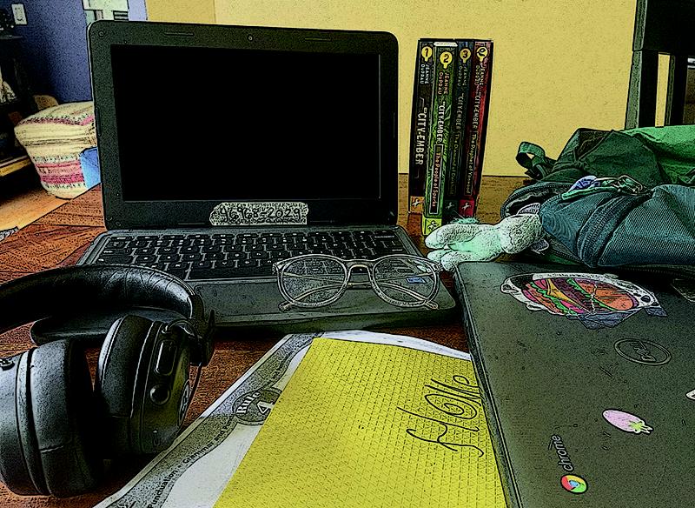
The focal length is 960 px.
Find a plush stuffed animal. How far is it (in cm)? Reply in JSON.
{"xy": [482, 239], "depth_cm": 78.9}
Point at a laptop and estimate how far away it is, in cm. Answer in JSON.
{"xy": [248, 159], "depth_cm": 89.0}
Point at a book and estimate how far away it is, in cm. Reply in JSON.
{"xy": [438, 135], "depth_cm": 87.3}
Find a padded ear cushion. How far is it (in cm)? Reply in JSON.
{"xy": [64, 418], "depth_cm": 54.2}
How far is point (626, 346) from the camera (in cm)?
64.5
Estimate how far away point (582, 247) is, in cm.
73.8
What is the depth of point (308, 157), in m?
0.895
